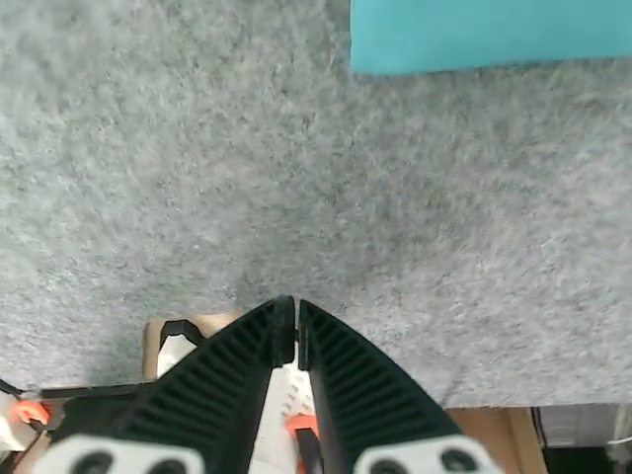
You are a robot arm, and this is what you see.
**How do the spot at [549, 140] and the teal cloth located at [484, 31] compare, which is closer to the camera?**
the teal cloth located at [484, 31]

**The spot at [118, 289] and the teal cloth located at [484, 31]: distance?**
approximately 20.3 cm

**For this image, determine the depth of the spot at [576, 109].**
approximately 15.2 cm

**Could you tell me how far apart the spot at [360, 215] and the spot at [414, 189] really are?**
approximately 2.5 cm

